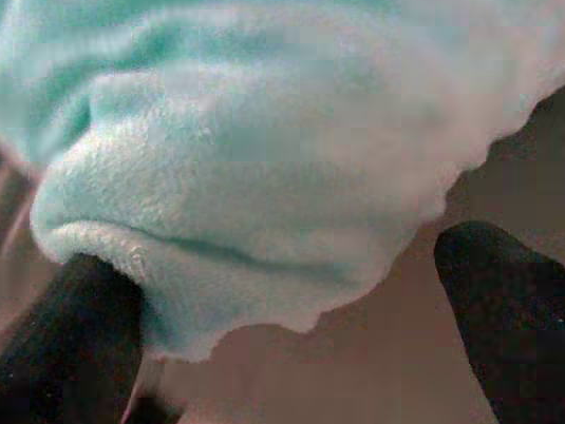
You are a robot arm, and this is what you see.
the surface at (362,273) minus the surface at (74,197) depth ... 2.0 cm
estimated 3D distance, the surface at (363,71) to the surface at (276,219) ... 3.0 cm
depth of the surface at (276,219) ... 7.6 cm
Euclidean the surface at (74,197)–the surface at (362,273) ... 6.0 cm
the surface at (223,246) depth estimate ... 7.5 cm
